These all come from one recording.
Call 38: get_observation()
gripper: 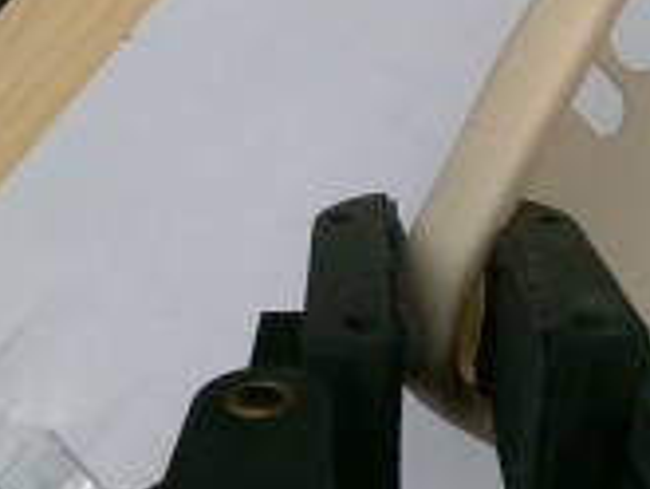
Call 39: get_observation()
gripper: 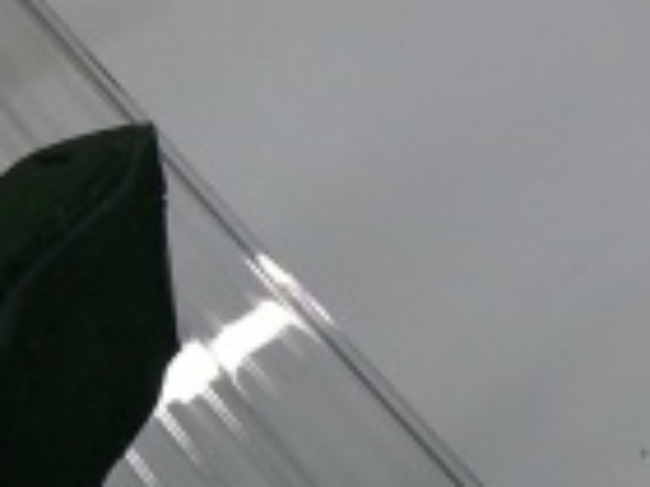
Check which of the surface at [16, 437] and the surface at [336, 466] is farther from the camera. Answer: In terms of distance to the camera, between the surface at [16, 437] and the surface at [336, 466] the larger belongs to the surface at [336, 466].
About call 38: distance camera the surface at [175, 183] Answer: The surface at [175, 183] is at a depth of 355 millimetres.
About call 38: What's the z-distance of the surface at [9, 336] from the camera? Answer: The distance from the camera to the surface at [9, 336] is 355 millimetres.
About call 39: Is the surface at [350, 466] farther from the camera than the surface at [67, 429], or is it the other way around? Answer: Between the surface at [350, 466] and the surface at [67, 429], the greater distance from the camera belongs to the surface at [350, 466].
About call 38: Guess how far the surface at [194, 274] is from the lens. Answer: Looking through the camera, the surface at [194, 274] is about 337 millimetres away.
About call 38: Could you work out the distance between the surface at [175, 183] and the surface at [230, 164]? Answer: The distance from the surface at [175, 183] to the surface at [230, 164] is 25 millimetres.
